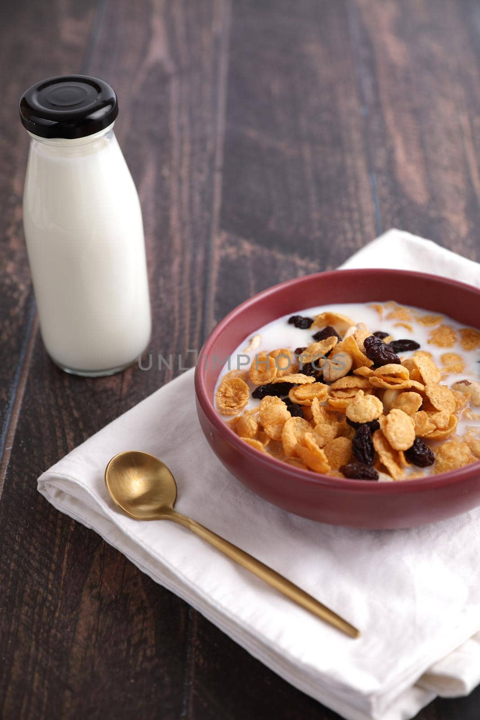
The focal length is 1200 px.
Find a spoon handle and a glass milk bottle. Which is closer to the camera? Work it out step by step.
Spoon handle: pixel (267, 574), depth ~ 49.1 cm
Glass milk bottle: pixel (84, 229), depth ~ 55.9 cm
Comparison: 49.1 < 55.9
Closer: spoon handle
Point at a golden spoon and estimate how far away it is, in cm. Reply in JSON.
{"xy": [159, 500], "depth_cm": 52.5}
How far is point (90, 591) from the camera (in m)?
0.51
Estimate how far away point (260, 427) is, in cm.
51.9
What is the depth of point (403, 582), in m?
0.49
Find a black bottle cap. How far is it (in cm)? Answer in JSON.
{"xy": [68, 106], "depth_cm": 52.5}
